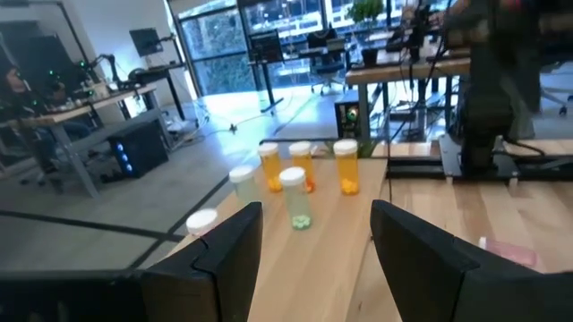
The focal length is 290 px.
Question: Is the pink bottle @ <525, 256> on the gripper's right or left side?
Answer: Right

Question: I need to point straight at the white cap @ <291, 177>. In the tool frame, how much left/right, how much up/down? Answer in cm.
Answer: 0.9 centimetres left / 5.2 centimetres down

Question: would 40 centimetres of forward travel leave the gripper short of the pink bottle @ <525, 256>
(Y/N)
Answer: N

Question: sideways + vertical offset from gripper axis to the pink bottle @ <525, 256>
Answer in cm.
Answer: 31.0 centimetres right / 19.6 centimetres down

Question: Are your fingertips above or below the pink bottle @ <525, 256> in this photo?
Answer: Above

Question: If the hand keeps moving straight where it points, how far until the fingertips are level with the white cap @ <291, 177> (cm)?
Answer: About 16.1 centimetres

